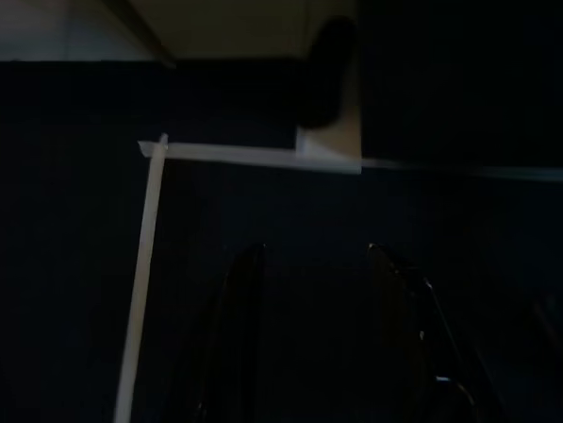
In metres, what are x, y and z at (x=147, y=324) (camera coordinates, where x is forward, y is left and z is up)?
(0.736, 0.256, -0.216)

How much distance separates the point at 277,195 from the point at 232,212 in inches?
3.60

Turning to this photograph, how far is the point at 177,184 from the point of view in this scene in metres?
0.746

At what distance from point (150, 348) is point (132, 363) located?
0.048 meters

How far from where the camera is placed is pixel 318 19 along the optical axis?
0.727m

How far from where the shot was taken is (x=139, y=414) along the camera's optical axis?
725 mm

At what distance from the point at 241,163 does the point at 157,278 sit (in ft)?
0.896

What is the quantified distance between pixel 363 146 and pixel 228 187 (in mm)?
259

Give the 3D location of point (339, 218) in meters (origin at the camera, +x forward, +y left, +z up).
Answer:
(0.677, -0.103, -0.012)

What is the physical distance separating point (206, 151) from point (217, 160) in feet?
0.091

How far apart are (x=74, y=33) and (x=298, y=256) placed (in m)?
0.700

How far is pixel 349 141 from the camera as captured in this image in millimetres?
684

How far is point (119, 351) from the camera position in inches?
29.27

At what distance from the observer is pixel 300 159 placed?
699mm

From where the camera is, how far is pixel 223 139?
0.734m

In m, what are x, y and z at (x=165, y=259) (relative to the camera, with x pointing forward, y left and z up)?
(0.738, 0.222, -0.091)

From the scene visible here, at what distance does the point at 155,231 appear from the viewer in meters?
0.747

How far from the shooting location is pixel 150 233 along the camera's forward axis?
0.748 metres
